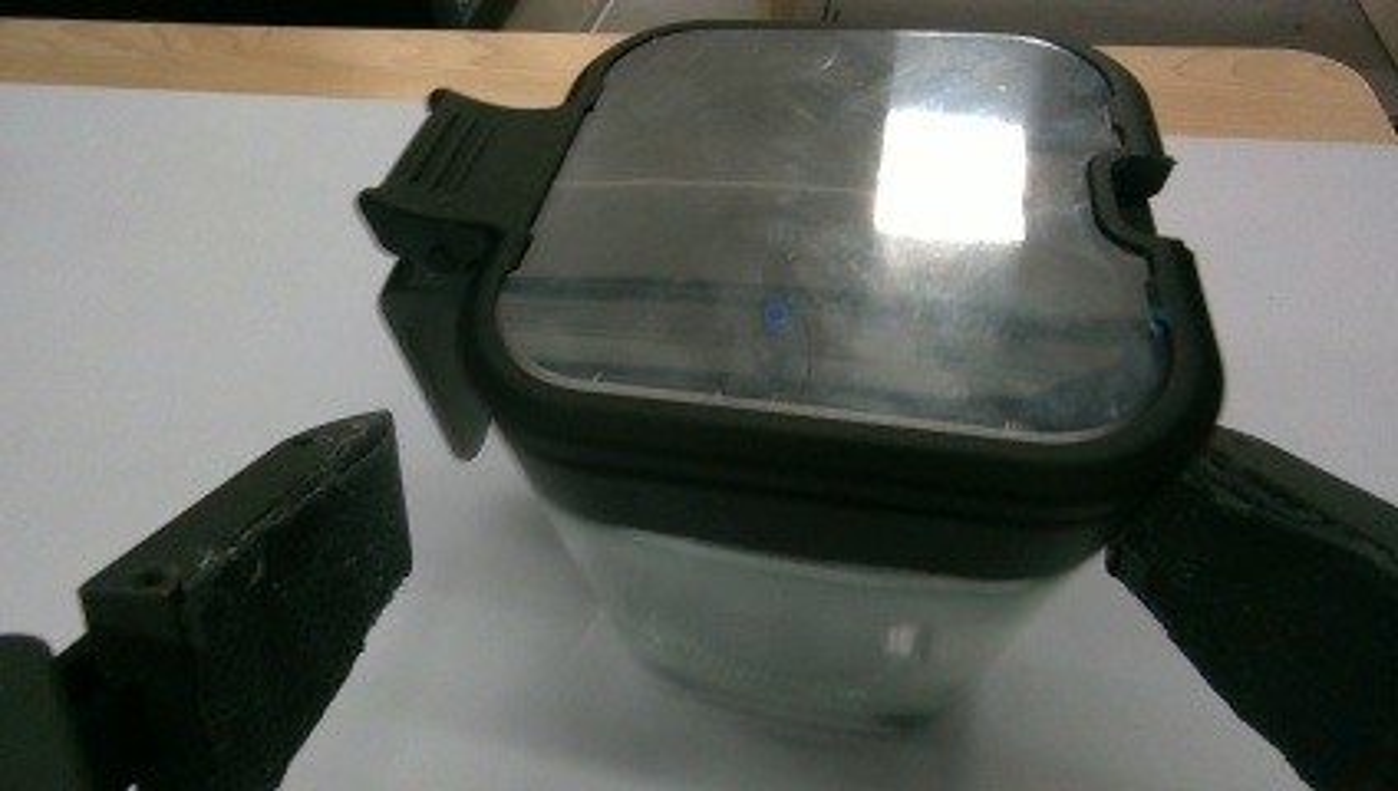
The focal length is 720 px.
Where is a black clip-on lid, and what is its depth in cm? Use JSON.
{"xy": [825, 248], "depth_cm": 7.6}
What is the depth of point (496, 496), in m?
0.162
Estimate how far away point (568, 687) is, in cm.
13.5
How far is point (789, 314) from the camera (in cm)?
7.1
